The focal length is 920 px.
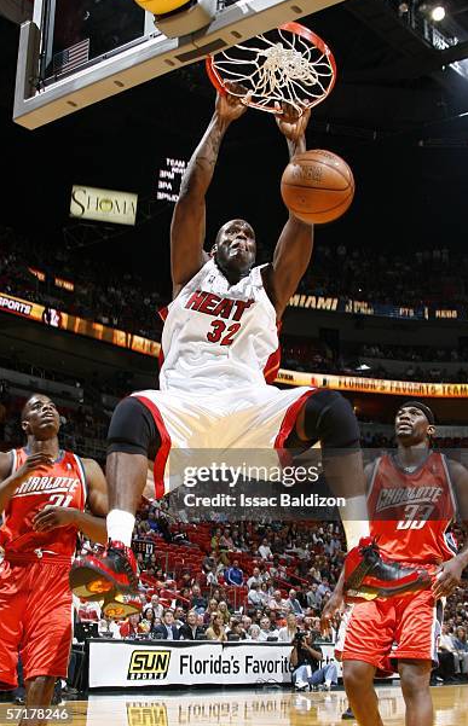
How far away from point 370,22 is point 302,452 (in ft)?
52.6

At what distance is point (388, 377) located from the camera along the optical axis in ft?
99.7

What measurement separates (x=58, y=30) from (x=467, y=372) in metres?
26.5

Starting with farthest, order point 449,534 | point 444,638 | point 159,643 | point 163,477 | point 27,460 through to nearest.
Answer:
point 444,638 > point 159,643 > point 449,534 > point 27,460 > point 163,477

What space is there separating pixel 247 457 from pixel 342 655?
5.83 feet

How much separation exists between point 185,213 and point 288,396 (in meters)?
1.04

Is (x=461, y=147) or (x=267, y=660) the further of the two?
(x=461, y=147)

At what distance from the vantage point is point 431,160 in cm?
2864

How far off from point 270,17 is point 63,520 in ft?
9.02

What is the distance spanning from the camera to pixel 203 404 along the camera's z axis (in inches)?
154

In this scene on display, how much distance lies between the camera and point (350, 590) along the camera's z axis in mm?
3710

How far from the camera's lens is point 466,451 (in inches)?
1183

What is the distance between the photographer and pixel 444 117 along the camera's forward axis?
23.6 m

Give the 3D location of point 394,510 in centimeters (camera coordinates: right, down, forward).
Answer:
(94, 86, 538)

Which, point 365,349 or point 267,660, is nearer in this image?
point 267,660

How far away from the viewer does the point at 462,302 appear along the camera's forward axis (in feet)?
99.8

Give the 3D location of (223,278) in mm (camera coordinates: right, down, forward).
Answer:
(-51, -394, 4277)

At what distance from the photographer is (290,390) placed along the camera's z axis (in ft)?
12.8

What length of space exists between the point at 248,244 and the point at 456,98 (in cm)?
2040

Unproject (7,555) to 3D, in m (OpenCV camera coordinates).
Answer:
(-1.26, 1.08, 5.15)

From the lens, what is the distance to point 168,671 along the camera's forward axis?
38.0 feet

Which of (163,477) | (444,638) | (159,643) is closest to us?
(163,477)

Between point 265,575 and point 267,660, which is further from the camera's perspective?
point 265,575
